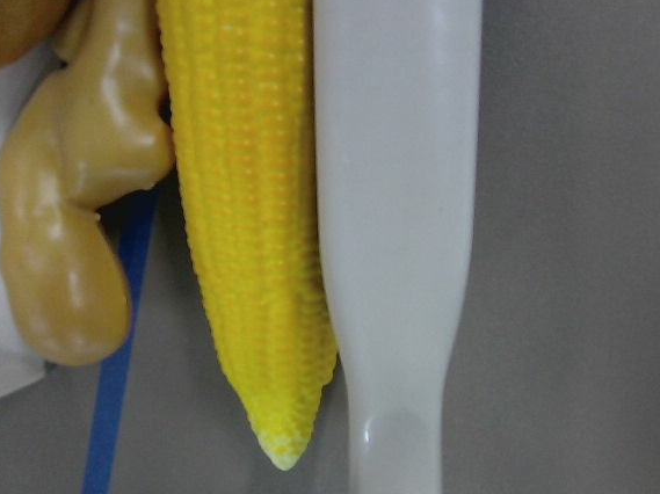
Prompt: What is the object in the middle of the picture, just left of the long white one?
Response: An ear of corn, likely a toy

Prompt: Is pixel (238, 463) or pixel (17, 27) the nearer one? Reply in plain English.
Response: Of pixel (238, 463) and pixel (17, 27), nearest the camera position is pixel (17, 27).

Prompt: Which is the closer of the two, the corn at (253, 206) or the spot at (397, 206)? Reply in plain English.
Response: Looking at the corn at (253, 206) and the spot at (397, 206), the camera sits closer to the spot at (397, 206).

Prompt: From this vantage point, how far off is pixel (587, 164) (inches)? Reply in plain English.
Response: From where the picture was taken, pixel (587, 164) is about 7.2 inches away.

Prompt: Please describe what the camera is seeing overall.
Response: A yellow ear of corn, which looks like a toy, lies beside a long, glossy white object on a gray surface. To the left are a lumpy, shiny tan object, a strip of blue and part of something white, with a bit of a brown object in the top left corner.

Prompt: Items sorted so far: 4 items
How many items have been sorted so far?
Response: So far, 4 items have been sorted.

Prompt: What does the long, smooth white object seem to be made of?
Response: Shiny hard plastic

